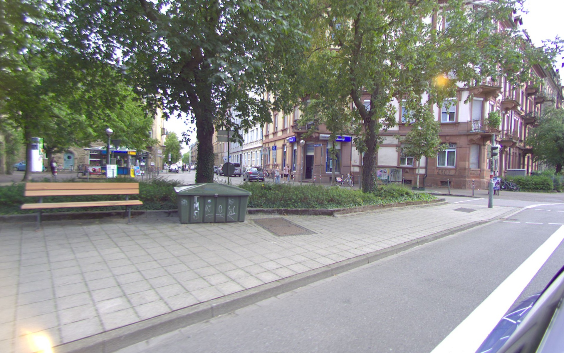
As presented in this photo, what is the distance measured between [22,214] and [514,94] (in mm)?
40237

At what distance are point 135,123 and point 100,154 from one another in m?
10.6

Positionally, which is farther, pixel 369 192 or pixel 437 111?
pixel 437 111

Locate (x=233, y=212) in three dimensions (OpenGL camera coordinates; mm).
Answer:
(-1053, -901, -6954)

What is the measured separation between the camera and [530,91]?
118 feet

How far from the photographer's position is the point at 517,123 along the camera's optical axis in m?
32.1

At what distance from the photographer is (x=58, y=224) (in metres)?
5.93

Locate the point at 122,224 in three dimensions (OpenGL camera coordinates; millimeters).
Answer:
(-3320, -1040, -6209)

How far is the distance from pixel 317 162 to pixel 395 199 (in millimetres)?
15385

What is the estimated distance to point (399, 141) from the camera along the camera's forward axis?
2614cm

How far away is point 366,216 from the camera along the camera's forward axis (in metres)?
8.57

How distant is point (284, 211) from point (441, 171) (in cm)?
2204

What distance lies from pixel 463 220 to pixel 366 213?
9.98 feet

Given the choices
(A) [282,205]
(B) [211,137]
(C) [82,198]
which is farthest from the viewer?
(B) [211,137]

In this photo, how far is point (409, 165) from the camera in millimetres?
25948

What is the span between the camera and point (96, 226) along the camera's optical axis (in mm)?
5924

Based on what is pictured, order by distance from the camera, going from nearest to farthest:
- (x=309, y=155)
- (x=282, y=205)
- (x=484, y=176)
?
(x=282, y=205) < (x=484, y=176) < (x=309, y=155)

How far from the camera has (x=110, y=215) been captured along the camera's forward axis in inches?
264

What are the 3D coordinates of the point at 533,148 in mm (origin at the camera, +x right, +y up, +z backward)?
(31034, 2900, -35466)

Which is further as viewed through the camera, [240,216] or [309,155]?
[309,155]

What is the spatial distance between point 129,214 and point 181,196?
4.89 ft

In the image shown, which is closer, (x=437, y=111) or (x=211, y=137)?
(x=211, y=137)

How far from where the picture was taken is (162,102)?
30.5 ft
